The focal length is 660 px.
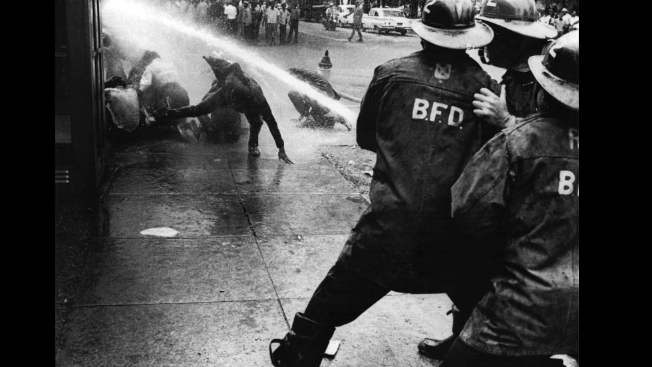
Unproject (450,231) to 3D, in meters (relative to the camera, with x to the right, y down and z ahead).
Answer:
(0.49, 0.19, 2.58)

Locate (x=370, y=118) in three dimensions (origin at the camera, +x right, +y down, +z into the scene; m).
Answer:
(0.19, -0.28, 2.83)

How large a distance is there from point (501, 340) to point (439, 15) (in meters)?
1.32

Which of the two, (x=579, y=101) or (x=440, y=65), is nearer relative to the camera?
(x=579, y=101)

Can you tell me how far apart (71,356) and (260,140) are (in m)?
5.46

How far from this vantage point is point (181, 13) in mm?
29740

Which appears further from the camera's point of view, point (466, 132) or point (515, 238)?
point (466, 132)

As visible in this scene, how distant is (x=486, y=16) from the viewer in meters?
3.42

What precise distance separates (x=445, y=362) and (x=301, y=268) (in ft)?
7.92

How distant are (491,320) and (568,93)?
0.77 meters

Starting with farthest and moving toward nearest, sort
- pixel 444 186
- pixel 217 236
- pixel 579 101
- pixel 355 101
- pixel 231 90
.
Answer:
pixel 355 101 > pixel 231 90 > pixel 217 236 > pixel 444 186 > pixel 579 101

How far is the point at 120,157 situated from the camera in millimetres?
7335

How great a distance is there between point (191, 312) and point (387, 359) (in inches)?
46.0

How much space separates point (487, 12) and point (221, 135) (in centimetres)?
547

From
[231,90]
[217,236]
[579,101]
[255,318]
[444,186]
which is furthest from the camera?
[231,90]

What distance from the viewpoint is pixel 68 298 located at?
3939 millimetres

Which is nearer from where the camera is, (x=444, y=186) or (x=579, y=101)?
(x=579, y=101)

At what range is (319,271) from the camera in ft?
15.1

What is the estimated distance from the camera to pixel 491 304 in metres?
2.18

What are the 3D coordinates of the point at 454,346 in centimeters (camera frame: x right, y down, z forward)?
(44, 55, 225)

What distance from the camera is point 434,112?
8.59ft

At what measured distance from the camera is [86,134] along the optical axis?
5.65 metres

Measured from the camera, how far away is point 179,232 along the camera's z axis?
513 cm
